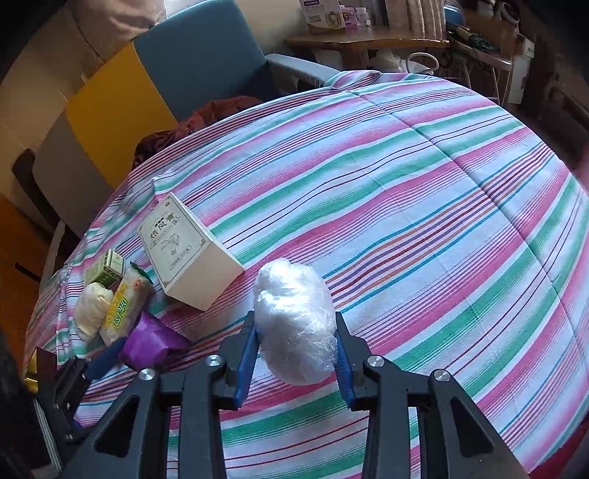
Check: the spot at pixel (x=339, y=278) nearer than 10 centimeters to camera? no
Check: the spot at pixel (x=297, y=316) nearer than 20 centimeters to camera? yes
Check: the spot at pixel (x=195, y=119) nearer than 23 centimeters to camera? no
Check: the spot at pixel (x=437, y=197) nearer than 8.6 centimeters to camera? no
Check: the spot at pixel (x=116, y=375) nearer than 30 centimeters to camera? yes
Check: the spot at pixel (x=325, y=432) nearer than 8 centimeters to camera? no
